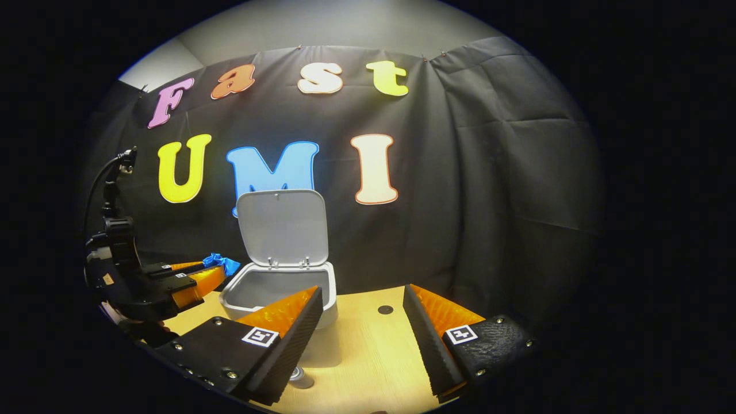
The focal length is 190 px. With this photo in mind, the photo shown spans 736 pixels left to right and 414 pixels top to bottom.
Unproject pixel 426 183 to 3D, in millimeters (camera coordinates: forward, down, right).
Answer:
(741, -132, 263)

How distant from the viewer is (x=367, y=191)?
687 mm

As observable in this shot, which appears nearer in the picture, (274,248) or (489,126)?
(274,248)

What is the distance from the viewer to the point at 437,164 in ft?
2.431

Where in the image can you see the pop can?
[299, 376]

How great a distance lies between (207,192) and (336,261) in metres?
0.598

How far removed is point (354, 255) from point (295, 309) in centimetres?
61.2

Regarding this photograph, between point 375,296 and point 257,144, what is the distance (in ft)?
2.664

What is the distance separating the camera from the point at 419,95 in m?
0.704

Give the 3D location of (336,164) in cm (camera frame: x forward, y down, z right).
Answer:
(64.6, -19.4, -9.9)

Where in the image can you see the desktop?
[362, 356]

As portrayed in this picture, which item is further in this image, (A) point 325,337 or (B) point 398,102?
(B) point 398,102

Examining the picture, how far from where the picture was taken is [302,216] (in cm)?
37.2

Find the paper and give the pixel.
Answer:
(218, 260)

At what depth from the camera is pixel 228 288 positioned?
0.235m

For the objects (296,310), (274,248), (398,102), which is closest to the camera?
(296,310)

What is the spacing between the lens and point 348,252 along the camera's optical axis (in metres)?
0.695

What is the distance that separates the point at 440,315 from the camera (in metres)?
0.088

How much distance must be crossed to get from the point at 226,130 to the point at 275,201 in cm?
50.6

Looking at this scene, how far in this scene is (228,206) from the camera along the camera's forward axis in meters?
0.558
